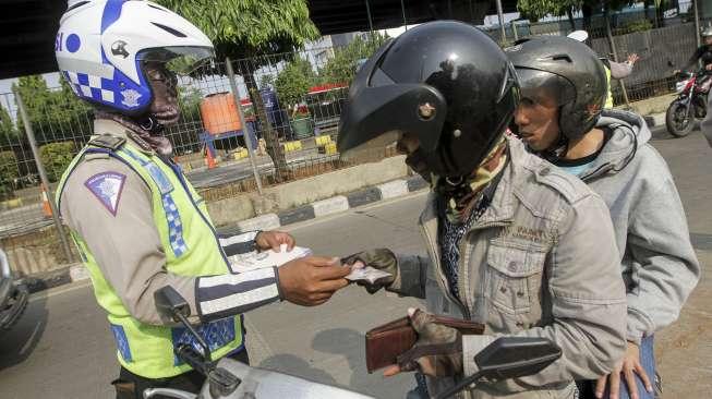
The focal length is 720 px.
Is the surface at <431, 338> more distant from the camera than 3 feet? (yes/no)

Yes

What distance separates the neck buff scarf located at <471, 184> from the camera? No need to be exact.

4 feet

Calculate the distance from the black helmet located at <434, 95> to the white paper document located at <266, 258>. No need to be exact.

2 feet

